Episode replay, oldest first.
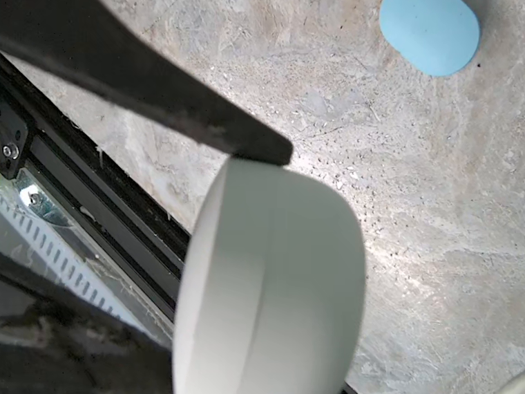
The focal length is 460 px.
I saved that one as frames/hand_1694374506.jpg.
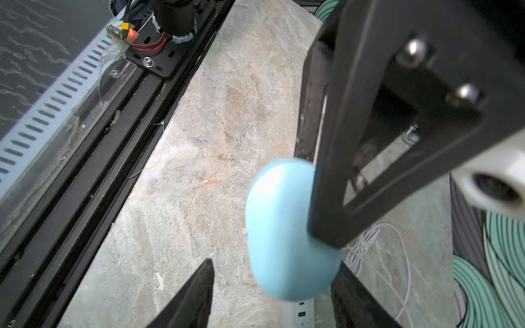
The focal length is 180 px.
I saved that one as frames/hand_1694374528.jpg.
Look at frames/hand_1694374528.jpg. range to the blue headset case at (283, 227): 7cm
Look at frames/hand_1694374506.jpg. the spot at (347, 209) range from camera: 8cm
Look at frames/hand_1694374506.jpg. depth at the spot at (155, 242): 42cm
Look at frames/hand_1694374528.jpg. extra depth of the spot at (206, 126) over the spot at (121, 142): 5cm
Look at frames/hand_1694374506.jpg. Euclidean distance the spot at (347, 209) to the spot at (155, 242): 36cm
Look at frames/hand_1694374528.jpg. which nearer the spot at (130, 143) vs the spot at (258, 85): the spot at (130, 143)
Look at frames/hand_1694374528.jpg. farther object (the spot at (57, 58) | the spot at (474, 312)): the spot at (474, 312)
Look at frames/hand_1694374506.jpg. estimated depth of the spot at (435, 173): 30cm
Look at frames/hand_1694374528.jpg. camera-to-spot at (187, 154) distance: 30cm
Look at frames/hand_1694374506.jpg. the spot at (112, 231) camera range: 44cm
